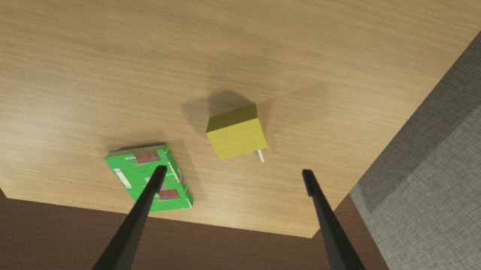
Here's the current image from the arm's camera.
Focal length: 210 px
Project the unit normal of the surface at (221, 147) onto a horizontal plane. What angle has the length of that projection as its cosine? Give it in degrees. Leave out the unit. 90
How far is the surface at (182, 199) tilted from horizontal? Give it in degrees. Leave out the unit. 0
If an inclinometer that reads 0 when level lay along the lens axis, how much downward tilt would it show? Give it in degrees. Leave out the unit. 55
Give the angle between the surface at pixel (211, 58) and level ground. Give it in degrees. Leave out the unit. 0
